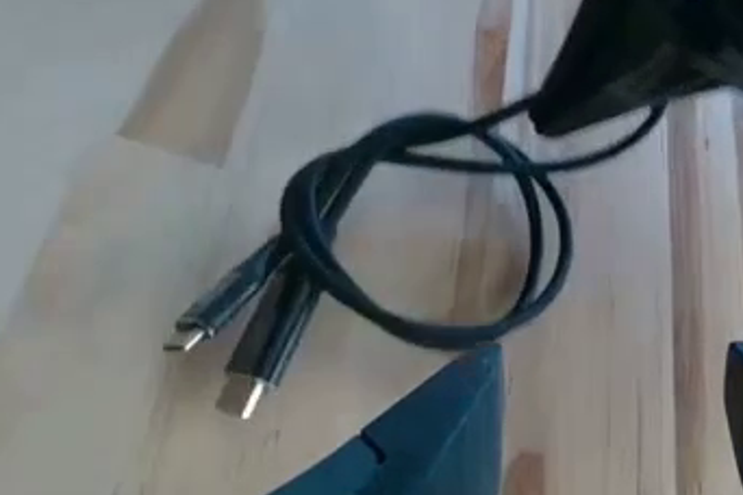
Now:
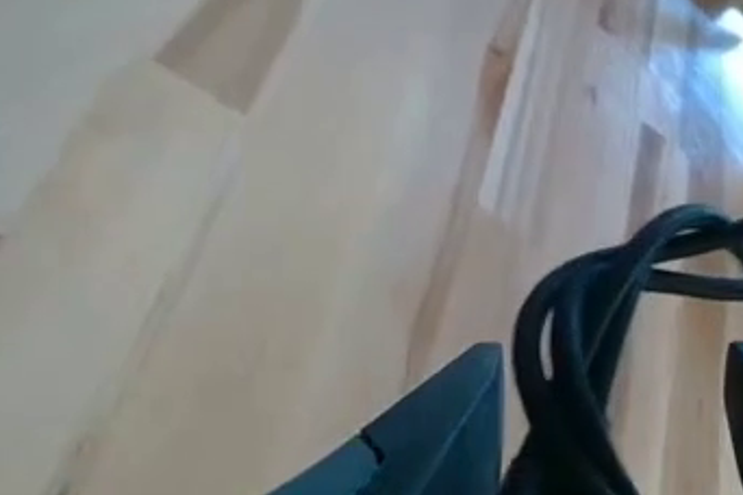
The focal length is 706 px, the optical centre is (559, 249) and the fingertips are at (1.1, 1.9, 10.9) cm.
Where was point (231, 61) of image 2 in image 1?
[200, 115]
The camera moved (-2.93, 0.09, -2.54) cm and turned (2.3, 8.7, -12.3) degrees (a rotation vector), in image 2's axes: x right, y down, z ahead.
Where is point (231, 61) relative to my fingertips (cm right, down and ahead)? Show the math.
In image 1: (200, 115)
Lens distortion: small
Without the rotation = (200, 115) rotated by (-2.3, -8.7, 12.3) degrees = (96, 42)
Disparity in x = 96 - 231 = -135 px
Pixels from centre = 96 - 559 = -463 px
Depth = (focal length * move right - pixels from centre * move ahead) / disparity = (706 * (-2.93) - (-463) * (-2.54)) / (-135) = (-2068.58 - 1176.02) / (-135) = -3244.6 / (-135) = 24.0 cm
Right of the camera = (x - centre x) * depth / focal length = (231 - 559) * 24.0 / 706 = -11.2 cm
Down from the camera = (y - centre y) * depth / focal length = (61 - 249) * 24.0 / 706 = -6.4 cm
Offset = (right, down, depth) - fingertips = (-11.2, -6.4, 24.0) - (1.1, 1.9, 10.9) = (-12.3, -8.3, 13.1) cm
Between the fingers? no
